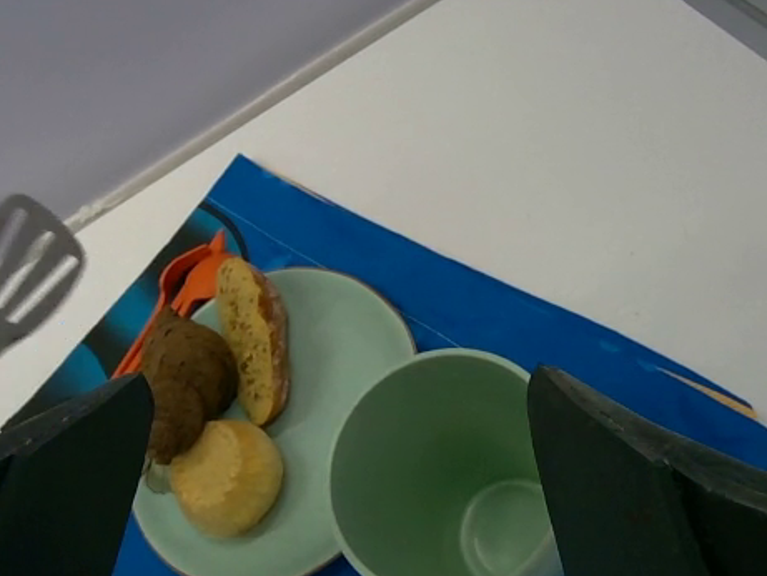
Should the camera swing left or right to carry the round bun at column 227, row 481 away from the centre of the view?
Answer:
Right
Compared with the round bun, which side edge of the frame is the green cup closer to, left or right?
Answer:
Right
